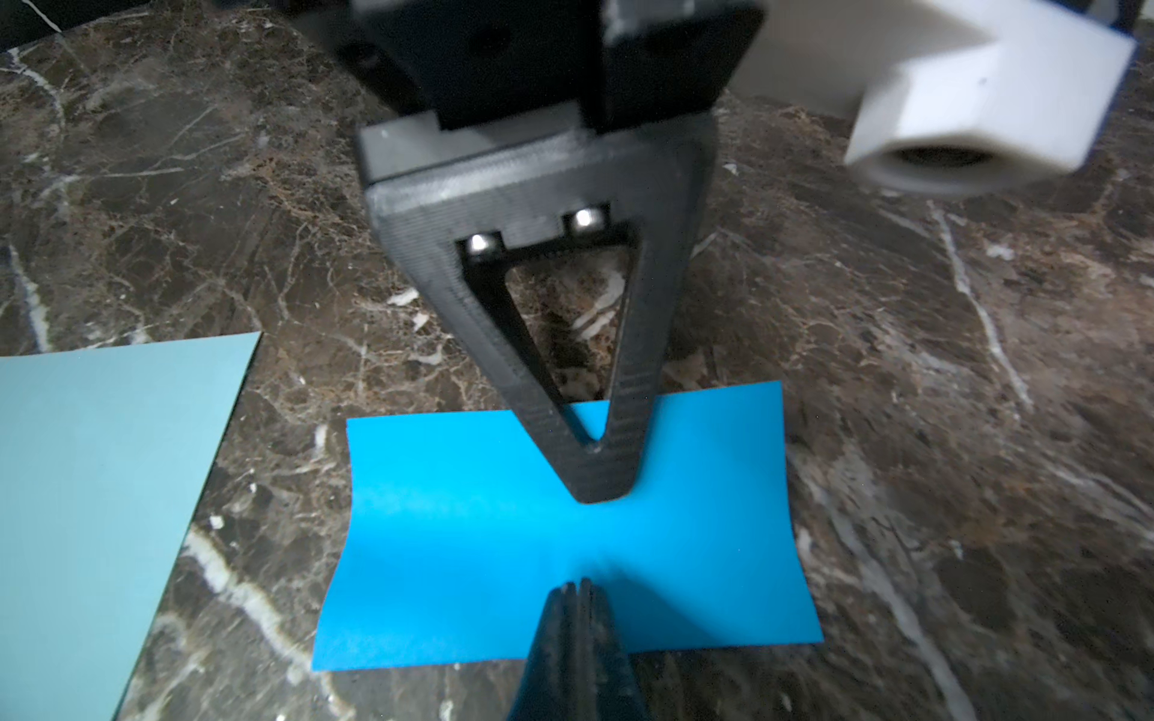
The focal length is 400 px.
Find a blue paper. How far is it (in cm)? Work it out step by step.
Location: (470, 532)
Endpoints: (347, 538), (789, 513)
Apparent size = sqrt((789 - 347)**2 + (538 - 513)**2) = 443 px
Actual size ~ 11.4 cm
Depth = focal length * actual size / apparent size = 400 * 11.4 / 443 = 10.3 cm
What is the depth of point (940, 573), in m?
0.101
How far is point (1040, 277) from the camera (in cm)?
14.2
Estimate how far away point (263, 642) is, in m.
0.103
